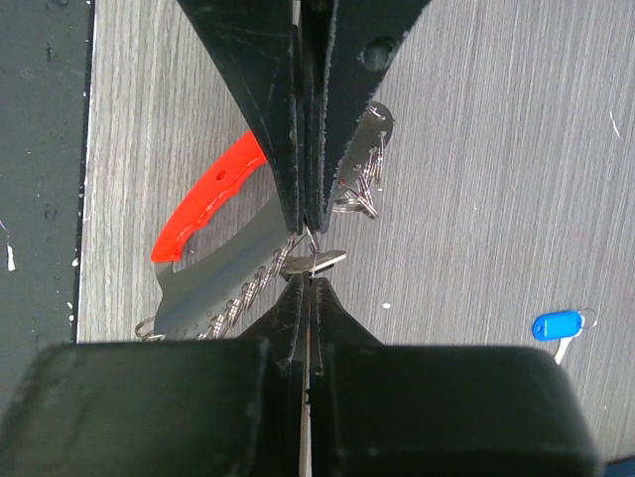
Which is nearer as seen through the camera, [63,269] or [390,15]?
[390,15]

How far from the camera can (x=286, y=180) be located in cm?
11.8

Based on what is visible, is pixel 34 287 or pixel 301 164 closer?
pixel 301 164

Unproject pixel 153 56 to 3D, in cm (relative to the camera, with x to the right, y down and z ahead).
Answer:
(-8.8, -9.7, 20.5)

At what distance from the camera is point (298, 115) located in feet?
0.324

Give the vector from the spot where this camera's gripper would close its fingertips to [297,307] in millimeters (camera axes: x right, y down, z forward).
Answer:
(-3, 1, -43)

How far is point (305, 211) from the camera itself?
13.7 centimetres

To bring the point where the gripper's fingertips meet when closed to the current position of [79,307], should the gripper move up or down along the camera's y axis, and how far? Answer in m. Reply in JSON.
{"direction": "down", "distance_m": 0.020}

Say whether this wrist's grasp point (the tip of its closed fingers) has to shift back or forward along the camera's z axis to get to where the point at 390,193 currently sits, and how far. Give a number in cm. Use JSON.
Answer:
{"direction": "forward", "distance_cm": 10.9}

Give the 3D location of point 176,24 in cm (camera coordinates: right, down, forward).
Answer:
(-7.6, -11.4, 20.6)

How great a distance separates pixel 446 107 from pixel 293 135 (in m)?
0.195

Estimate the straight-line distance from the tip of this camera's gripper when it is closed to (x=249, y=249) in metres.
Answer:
0.031

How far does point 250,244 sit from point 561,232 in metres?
0.266

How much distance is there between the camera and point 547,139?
29.2 centimetres

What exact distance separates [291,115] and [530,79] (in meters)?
0.258

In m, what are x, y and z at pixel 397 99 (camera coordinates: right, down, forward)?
(0.051, -0.089, 0.251)

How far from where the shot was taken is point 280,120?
97 millimetres

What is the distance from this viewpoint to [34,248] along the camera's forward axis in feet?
0.660

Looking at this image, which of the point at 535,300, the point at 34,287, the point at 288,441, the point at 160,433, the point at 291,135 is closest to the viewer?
the point at 160,433

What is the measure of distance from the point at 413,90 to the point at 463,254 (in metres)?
0.121

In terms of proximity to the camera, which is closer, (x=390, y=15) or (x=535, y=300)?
(x=390, y=15)

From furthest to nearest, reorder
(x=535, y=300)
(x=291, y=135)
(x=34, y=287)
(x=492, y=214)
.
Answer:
(x=535, y=300) > (x=492, y=214) > (x=34, y=287) > (x=291, y=135)

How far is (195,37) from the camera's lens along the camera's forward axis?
209mm

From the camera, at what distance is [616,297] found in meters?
0.339

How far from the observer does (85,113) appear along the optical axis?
0.200 metres

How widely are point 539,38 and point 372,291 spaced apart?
21.8cm

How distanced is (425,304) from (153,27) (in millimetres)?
241
